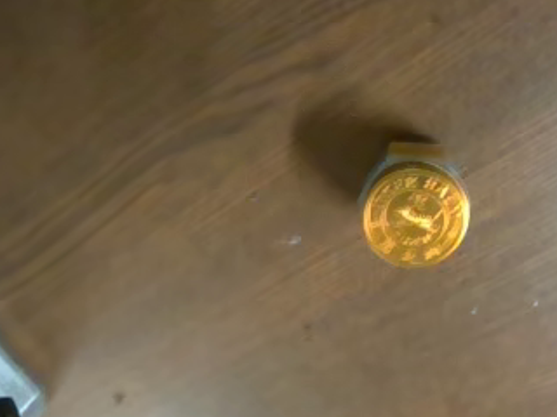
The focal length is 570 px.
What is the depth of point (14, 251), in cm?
31.4
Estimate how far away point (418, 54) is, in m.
0.241
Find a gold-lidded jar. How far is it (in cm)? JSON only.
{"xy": [415, 195], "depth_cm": 20.7}
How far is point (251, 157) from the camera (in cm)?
26.9
